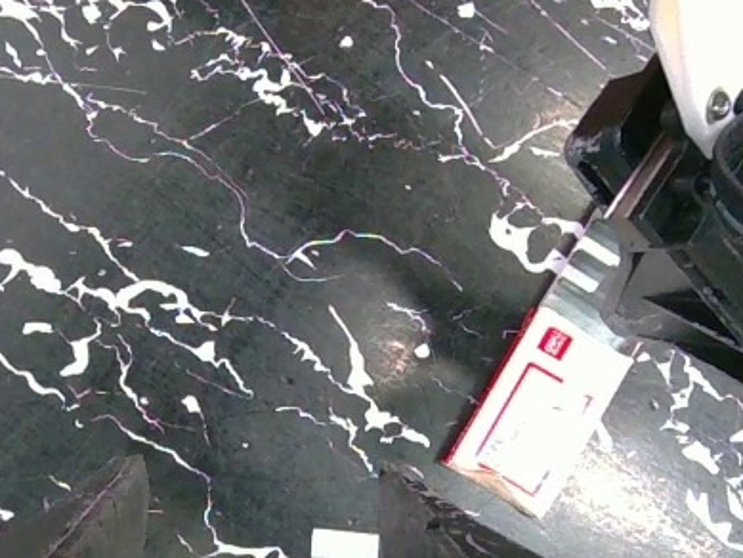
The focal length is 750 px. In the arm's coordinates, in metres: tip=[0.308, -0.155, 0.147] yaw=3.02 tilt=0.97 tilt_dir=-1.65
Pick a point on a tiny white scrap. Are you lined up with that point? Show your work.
Tiny white scrap: at (348, 547)
Going straight down, the gripper lands at: (282, 472)
Error right in the image ≈ 0.025 m
Error up in the image ≈ -0.028 m
Image right, in the arm's axes = (cos(yaw), sin(yaw)) = (cos(3.02), sin(3.02)) = (-0.993, 0.121)
Image up, in the arm's axes = (-sin(yaw), cos(yaw)) = (-0.121, -0.993)
Move = error right * image right + error up * image up = 0.025 * (-0.993, 0.121) + (-0.028) * (-0.121, -0.993) = (-0.021, 0.031) m
New position = tip + move = (0.308, -0.155) + (-0.021, 0.031) = (0.287, -0.124) m
Distance to move = sqrt((-0.021)^2 + 0.031^2) = 0.037 m
Lined up (within 0.02 m)? 0.037 >= 0.02, so no
